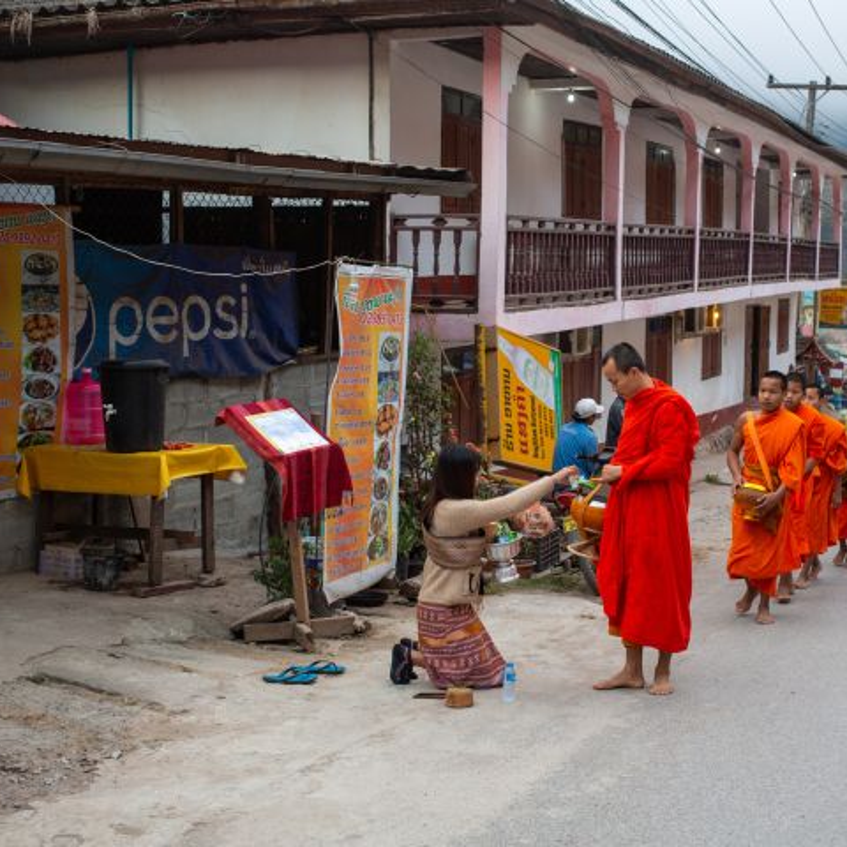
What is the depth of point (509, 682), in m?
7.336
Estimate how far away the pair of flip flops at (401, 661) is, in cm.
748.0
